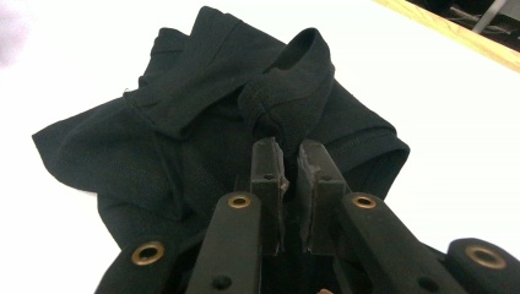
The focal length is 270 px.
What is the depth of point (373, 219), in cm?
6.4
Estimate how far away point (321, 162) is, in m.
0.09
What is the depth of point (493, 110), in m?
0.24
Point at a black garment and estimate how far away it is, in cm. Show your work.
Pixel: (152, 150)
Opposite edges: (114, 237), (332, 66)
Size in the image = √((332 - 114)² + (237 - 66)²) = 277 px
Actual size ≈ 16.0 cm
Distance = focal length × actual size / size in the image = 270 × 16.0 / 277 = 15.6 cm
